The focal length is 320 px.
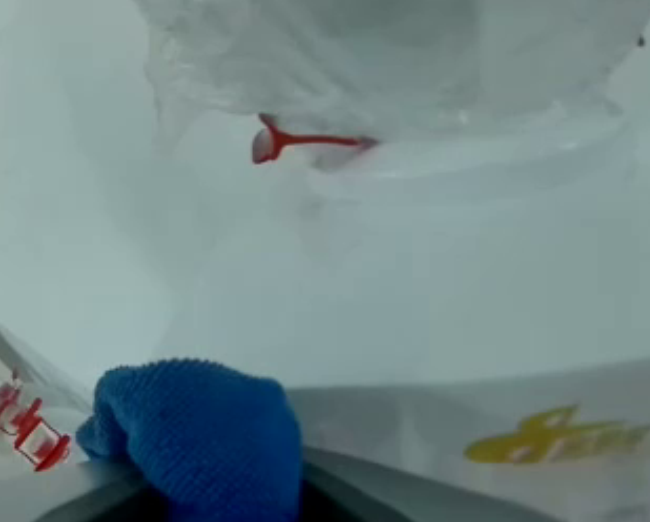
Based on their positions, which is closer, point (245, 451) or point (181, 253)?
point (245, 451)

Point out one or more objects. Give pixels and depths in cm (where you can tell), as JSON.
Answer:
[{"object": "yellow logo", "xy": [575, 436]}, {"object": "cloth", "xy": [207, 472], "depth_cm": 5.9}]

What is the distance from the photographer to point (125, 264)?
438 millimetres

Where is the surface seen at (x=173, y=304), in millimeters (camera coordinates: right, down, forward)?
(-243, 69, 471)

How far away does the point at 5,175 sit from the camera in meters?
0.372

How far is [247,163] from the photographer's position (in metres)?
0.324

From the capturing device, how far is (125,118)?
308mm

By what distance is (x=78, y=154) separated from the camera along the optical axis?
0.339m

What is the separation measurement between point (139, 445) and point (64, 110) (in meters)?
0.452

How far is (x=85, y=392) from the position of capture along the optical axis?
802 mm

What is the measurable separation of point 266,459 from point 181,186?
35.2 cm

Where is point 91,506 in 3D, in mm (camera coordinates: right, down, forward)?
(-48, 55, 45)

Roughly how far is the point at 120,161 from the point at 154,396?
1.261 feet

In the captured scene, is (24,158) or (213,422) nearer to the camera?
(213,422)

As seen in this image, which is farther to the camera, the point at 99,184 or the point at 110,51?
the point at 99,184

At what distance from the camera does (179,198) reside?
14.19 inches

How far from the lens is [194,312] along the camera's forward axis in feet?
1.544

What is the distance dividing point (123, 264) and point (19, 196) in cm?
24.9
